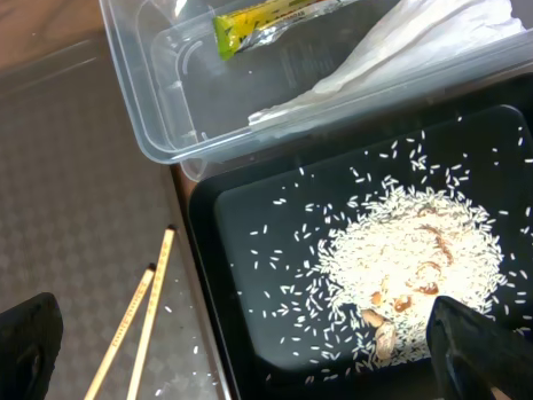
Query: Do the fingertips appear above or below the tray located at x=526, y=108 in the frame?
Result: below
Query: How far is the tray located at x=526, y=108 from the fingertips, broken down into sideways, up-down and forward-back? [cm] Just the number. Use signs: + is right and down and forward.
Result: (21.0, -1.5, 20.2)
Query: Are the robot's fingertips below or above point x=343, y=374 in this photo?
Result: above
